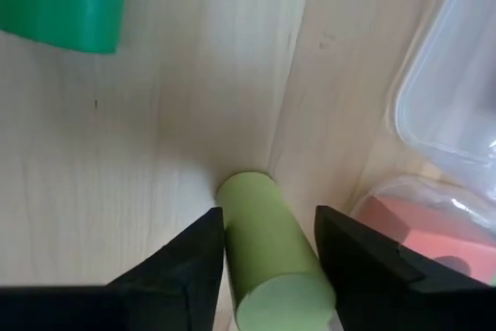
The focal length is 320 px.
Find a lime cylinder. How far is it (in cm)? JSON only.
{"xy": [282, 289], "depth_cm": 8.2}
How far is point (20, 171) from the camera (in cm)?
11.8
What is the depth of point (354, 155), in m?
0.146
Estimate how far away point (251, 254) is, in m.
0.091
